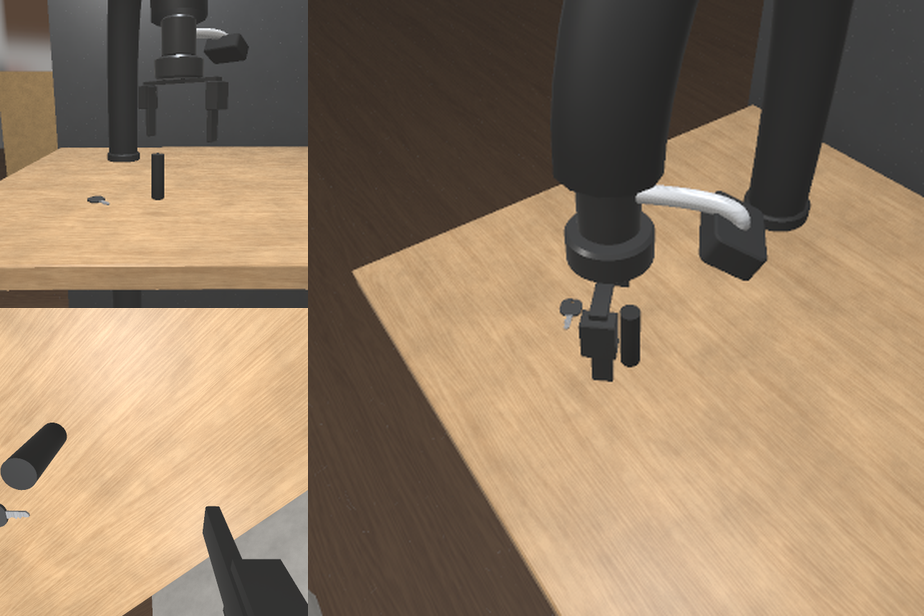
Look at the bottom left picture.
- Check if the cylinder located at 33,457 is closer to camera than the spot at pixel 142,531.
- Yes
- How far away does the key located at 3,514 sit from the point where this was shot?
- That's 26.1 cm.
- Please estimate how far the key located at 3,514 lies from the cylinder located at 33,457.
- Just about 12.4 cm.
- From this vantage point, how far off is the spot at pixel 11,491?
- Looks like 25.6 cm.
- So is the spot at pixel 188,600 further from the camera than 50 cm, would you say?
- Yes
